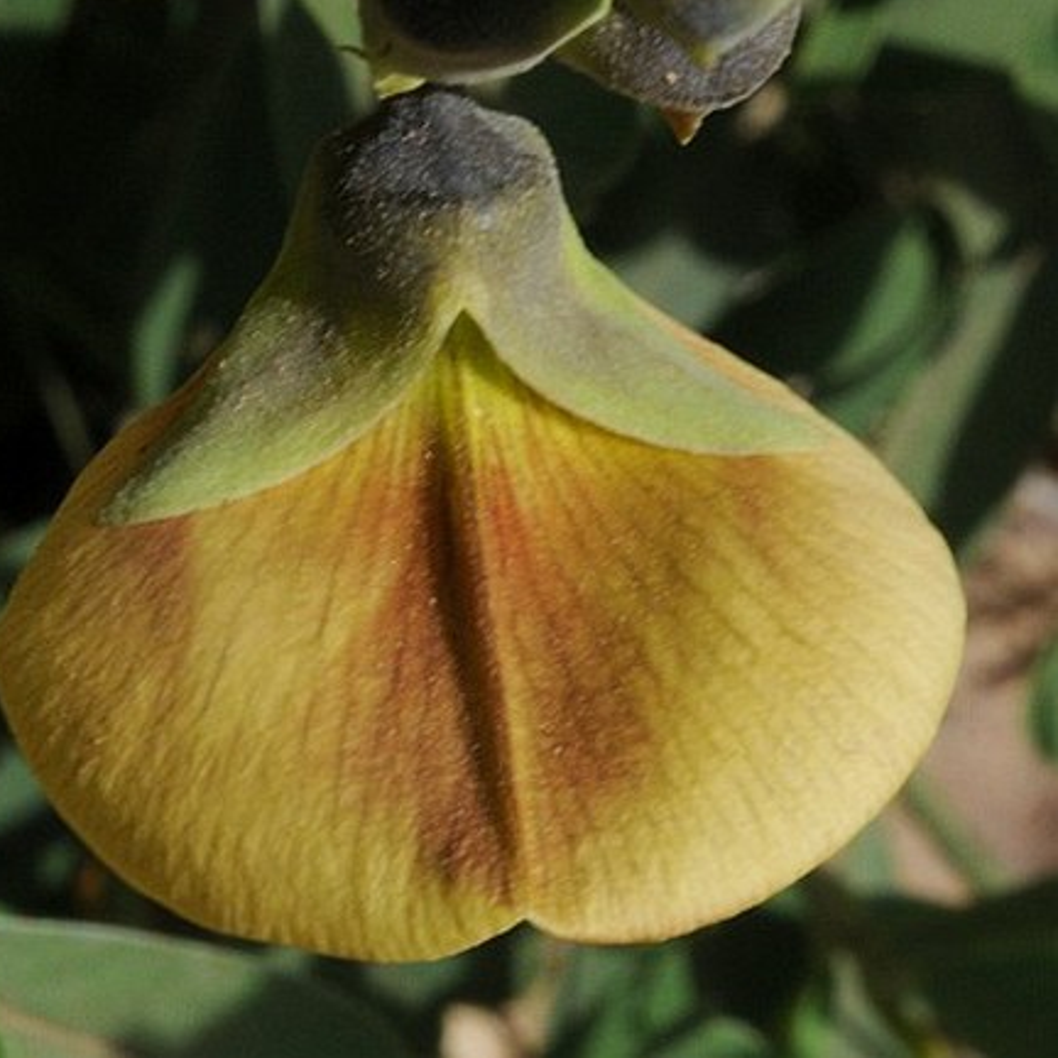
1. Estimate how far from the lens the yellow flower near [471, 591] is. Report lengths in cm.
The camera is 9.4 cm from the yellow flower near [471, 591].
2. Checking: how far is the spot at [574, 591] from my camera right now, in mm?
It's 94 mm away.
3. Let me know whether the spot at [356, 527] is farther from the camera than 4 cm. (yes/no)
Yes
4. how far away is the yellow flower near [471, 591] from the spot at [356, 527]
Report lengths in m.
It comes to 0.003 m.
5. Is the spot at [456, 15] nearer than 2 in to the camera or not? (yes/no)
No
